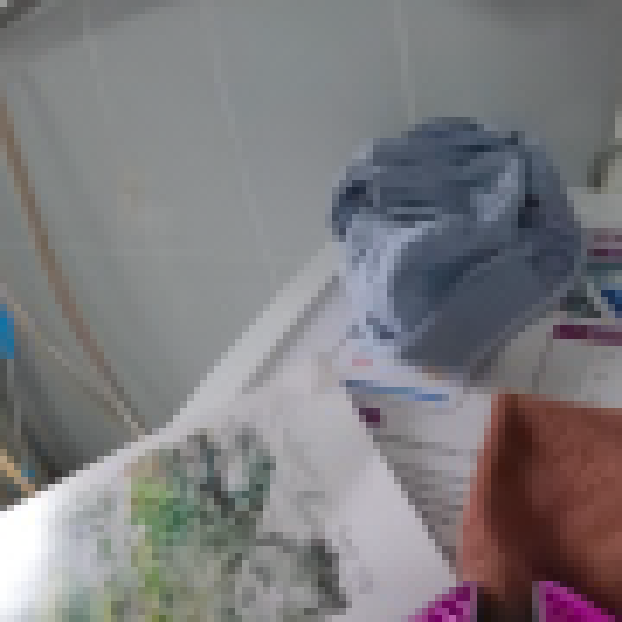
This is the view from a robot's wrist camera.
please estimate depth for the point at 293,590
~8.1 in.
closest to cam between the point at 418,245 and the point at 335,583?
The point at 335,583.
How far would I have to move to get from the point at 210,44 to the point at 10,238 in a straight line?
~25.5 in.
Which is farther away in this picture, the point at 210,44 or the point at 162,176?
The point at 162,176.
